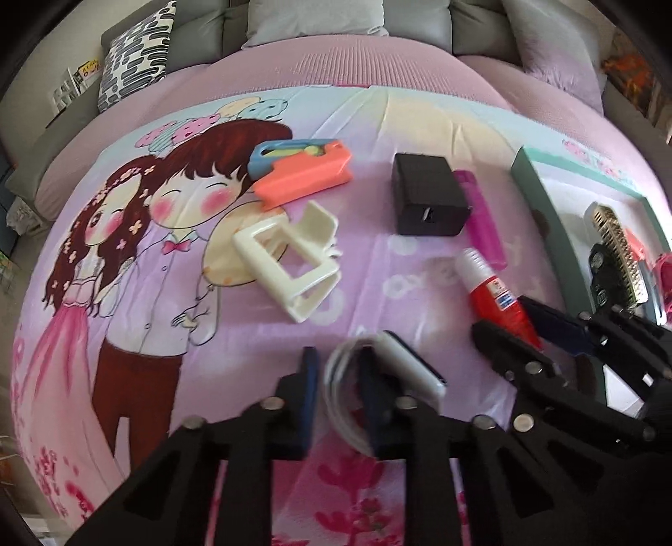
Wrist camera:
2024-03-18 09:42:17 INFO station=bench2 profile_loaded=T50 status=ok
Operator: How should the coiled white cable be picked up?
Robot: Grip the whole coil gently so that it doesn't unravel or snag.
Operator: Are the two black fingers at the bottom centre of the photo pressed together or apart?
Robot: Apart, with a gap
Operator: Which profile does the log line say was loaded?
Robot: T50
Operator: From where the camera sits, does the surface at (246,195) lie nearer than the surface at (294,323)?
Robot: no
Operator: Guess how far the red bottle at (489,286) is from the lens. Measure in millimeters.
Robot: 120 mm
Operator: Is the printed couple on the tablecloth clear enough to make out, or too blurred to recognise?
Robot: Clear enough to make out
